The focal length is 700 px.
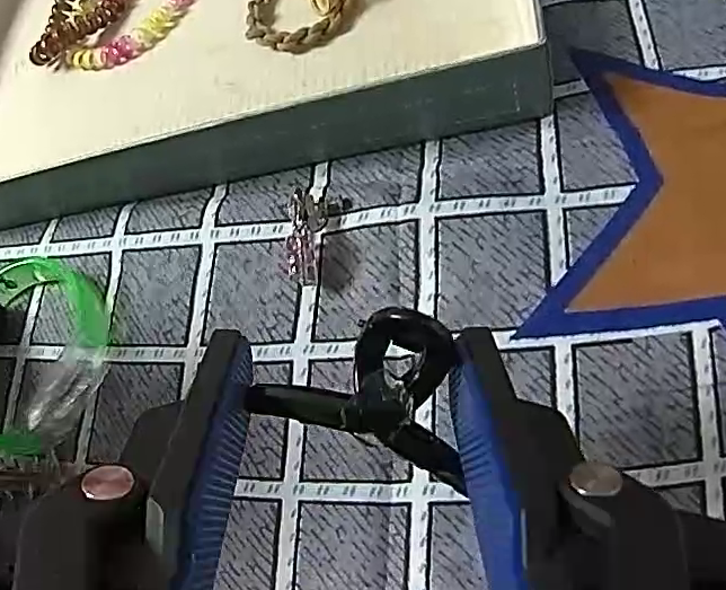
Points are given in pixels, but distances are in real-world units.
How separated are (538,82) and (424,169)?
0.047 m

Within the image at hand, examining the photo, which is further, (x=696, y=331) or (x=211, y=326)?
(x=211, y=326)

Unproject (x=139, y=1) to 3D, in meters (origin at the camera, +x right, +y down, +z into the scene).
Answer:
(-0.109, -0.139, 0.302)

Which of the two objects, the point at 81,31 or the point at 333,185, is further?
the point at 81,31

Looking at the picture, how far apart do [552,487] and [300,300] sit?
14.7 centimetres

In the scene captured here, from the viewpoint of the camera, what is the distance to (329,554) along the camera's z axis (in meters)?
0.184

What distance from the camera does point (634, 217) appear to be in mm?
195

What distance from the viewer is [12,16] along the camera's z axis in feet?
1.117

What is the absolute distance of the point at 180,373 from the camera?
221 mm

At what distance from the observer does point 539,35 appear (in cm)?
18.8

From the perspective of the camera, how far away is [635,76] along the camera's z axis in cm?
21.2

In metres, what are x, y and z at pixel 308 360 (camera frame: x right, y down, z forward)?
(-0.016, 0.020, 0.210)

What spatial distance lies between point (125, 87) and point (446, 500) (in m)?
0.215

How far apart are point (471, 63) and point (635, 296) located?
8.2cm

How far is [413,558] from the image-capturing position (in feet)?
0.582

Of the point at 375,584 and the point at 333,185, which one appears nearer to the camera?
the point at 375,584

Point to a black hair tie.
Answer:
(400, 379)

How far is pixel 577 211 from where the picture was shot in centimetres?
20.1
